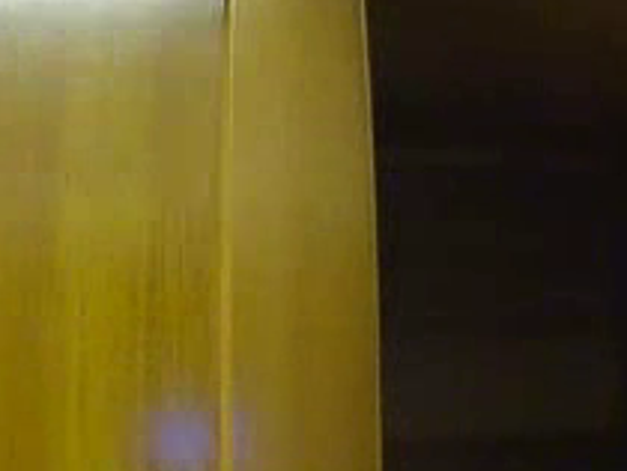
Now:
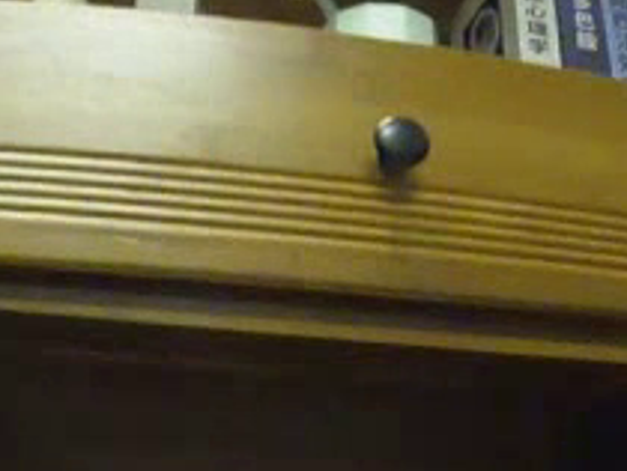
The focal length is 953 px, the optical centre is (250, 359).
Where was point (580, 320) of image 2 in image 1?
out of view
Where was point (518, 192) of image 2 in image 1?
out of view
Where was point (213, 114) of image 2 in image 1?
out of view
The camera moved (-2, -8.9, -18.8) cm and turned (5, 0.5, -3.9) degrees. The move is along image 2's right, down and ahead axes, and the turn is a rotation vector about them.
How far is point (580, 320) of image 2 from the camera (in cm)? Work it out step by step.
Match in image 1: out of view, so can't triangulate
Estimated depth ≈ 42.1 cm
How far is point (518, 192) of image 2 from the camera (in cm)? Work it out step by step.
Match in image 1: out of view, so can't triangulate
Estimated depth ≈ 41.9 cm
